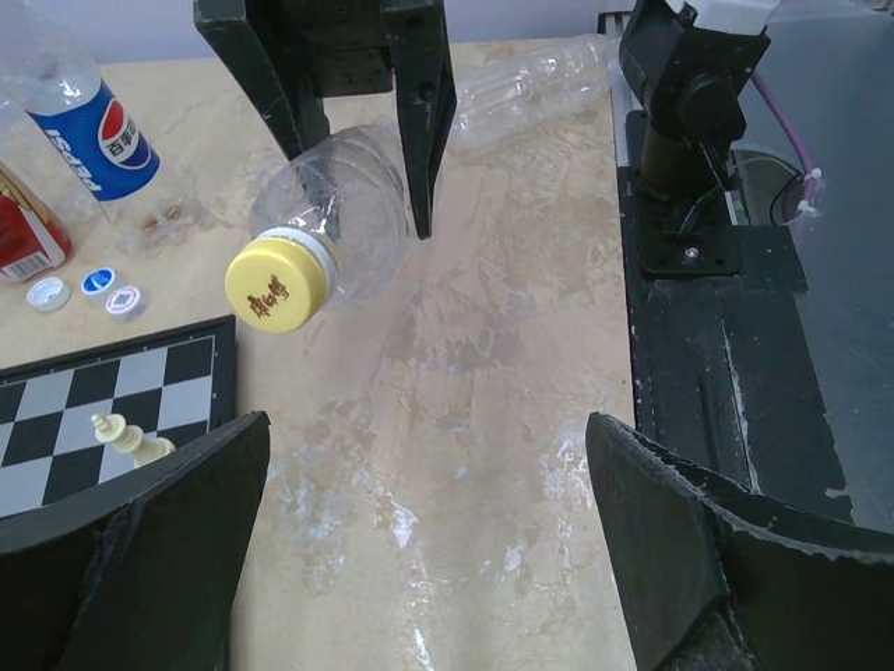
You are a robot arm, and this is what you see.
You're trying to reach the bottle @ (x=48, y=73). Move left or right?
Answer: left
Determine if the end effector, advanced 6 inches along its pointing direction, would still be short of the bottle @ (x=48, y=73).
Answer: yes
